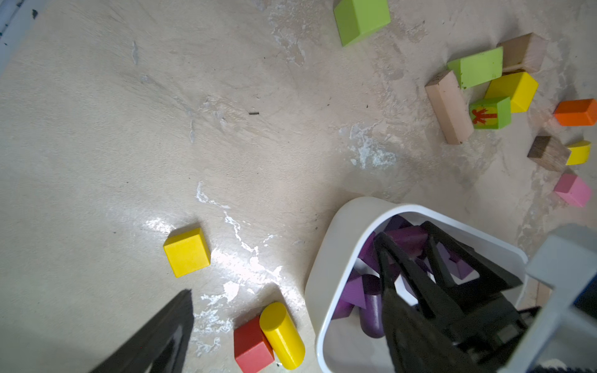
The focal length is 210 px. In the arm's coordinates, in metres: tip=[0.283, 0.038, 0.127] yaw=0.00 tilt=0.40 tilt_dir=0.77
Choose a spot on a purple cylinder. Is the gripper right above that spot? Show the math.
Purple cylinder: pixel (370, 314)
Going straight down, the gripper lands at: (254, 214)
Error right in the image ≈ 0.118 m
Error up in the image ≈ -0.109 m
Image right, in the arm's axes = (cos(yaw), sin(yaw)) = (cos(0.00), sin(0.00)) = (1.000, 0.000)
Image up, in the arm's axes = (-sin(yaw), cos(yaw)) = (0.000, 1.000)
Move = error right × image right + error up × image up = 0.118 × (1.000, 0.000) + (-0.109) × (0.000, 1.000) = (0.118, -0.109) m
Target = tip + move = (0.283, 0.038) + (0.118, -0.109) = (0.401, -0.071) m
Length of the move = √(0.118² + (-0.109)²) = 0.161 m
Lined up (within 0.02 m)? 0.161 ≥ 0.02, so no
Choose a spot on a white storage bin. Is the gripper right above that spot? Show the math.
White storage bin: pixel (347, 352)
Going straight down, the gripper lands at: (254, 214)
Error right in the image ≈ 0.081 m
Error up in the image ≈ -0.129 m
Image right, in the arm's axes = (cos(yaw), sin(yaw)) = (cos(0.00), sin(0.00)) = (1.000, 0.000)
Image up, in the arm's axes = (-sin(yaw), cos(yaw)) = (0.000, 1.000)
Move = error right × image right + error up × image up = 0.081 × (1.000, 0.000) + (-0.129) × (0.000, 1.000) = (0.081, -0.129) m
Target = tip + move = (0.283, 0.038) + (0.081, -0.129) = (0.364, -0.091) m
Length of the move = √(0.081² + (-0.129)²) = 0.152 m
Lined up (within 0.02 m)? 0.152 ≥ 0.02, so no
